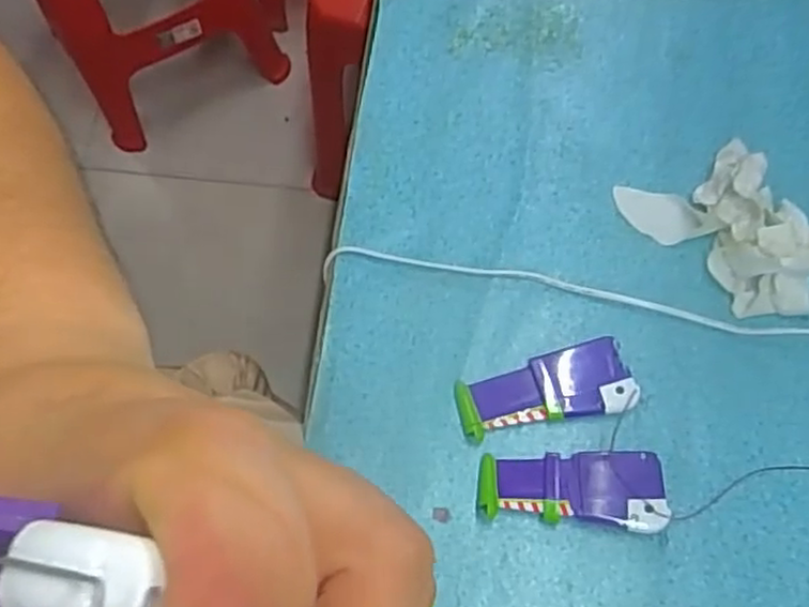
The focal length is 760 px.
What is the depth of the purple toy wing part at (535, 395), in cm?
51.4
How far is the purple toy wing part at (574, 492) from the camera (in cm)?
48.8
